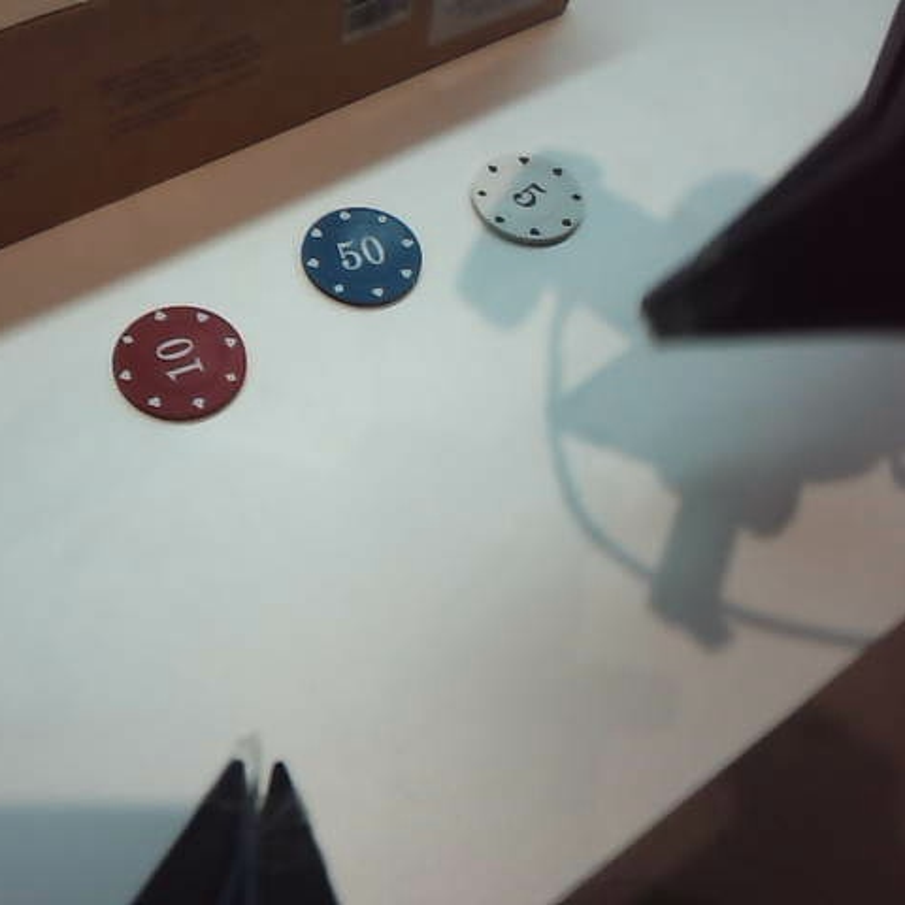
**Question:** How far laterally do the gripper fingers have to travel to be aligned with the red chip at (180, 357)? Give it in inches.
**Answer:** 1.5 in to the left

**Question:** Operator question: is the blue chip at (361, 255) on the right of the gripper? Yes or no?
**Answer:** yes

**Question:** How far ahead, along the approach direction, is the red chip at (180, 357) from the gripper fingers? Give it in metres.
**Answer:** 0.169 m

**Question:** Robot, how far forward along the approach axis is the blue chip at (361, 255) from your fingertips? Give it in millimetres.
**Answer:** 207 mm

